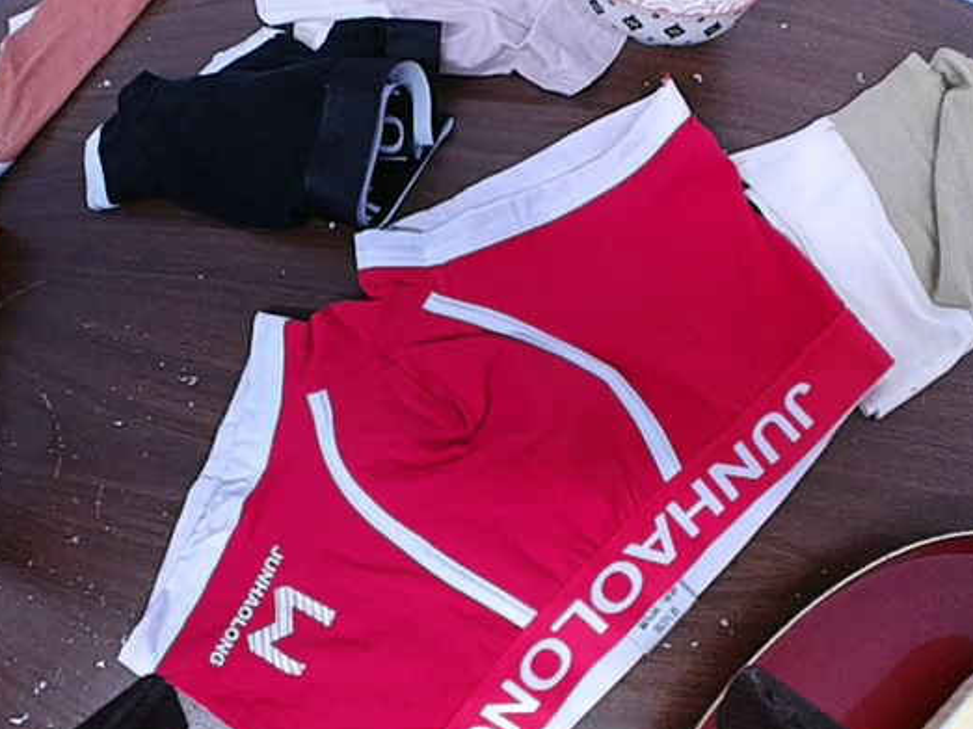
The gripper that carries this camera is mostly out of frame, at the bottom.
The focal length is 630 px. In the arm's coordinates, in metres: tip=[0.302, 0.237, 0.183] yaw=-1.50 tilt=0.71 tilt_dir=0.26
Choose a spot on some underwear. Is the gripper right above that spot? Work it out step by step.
Underwear: at (480, 477)
Where the gripper would land: (515, 621)
Error right in the picture ~ -0.012 m
Error up in the picture ~ 0.062 m
Picture right, in the arm's axes = (cos(yaw), sin(yaw)) = (cos(-1.50), sin(-1.50)) = (0.071, -0.997)
Picture up, in the arm's axes = (-sin(yaw), cos(yaw)) = (0.997, 0.071)
Move = error right * picture right + error up * picture up = -0.012 * (0.071, -0.997) + 0.062 * (0.997, 0.071) = (0.061, 0.016) m
New position = tip + move = (0.302, 0.237) + (0.061, 0.016) = (0.363, 0.253) m
Length of the move = sqrt(0.061**2 + 0.016**2) = 0.063 m
Lined up (within 0.02 m)? 0.063 >= 0.02, so no
